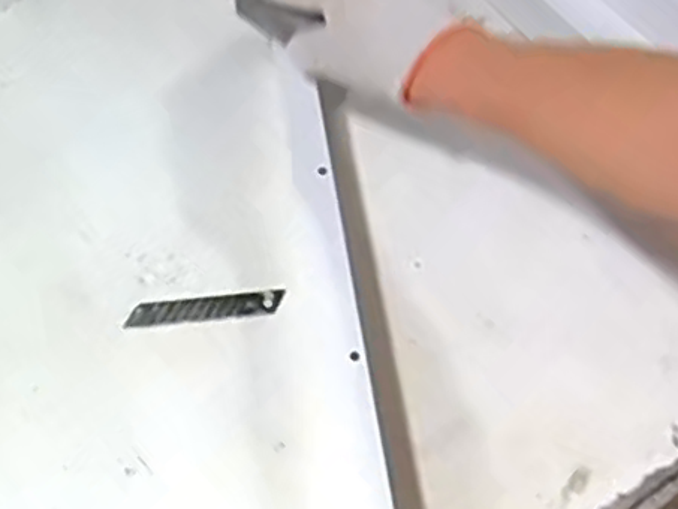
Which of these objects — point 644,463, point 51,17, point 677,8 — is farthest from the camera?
point 51,17

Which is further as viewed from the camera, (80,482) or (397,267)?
(397,267)

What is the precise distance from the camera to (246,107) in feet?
1.966

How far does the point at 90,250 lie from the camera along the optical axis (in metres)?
0.566

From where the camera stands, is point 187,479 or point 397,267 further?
point 397,267

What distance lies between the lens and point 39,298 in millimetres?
547

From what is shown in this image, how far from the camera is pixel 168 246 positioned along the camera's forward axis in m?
0.564

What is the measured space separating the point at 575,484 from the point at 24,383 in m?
0.329

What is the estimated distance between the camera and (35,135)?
0.620 meters

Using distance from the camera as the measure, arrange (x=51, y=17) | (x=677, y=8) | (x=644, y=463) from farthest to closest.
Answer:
1. (x=51, y=17)
2. (x=677, y=8)
3. (x=644, y=463)

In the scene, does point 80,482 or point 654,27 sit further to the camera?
point 654,27

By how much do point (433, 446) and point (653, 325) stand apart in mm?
158

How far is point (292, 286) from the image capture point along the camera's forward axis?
53.7 cm

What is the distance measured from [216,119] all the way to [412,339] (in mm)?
215

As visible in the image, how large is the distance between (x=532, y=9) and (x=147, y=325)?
14.09 inches

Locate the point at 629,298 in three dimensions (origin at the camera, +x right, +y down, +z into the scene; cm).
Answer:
(18.1, 2.8, 53.5)

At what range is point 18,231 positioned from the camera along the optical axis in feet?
1.889

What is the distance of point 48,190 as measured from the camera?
1.948 ft

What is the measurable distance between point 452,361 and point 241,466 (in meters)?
0.140

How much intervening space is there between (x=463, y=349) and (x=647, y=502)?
0.134m

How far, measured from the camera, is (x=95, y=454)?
1.627 ft

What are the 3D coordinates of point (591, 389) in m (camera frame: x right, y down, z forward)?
(0.149, 0.080, 0.505)

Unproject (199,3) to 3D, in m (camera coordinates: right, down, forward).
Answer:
(-0.109, -0.197, 0.666)
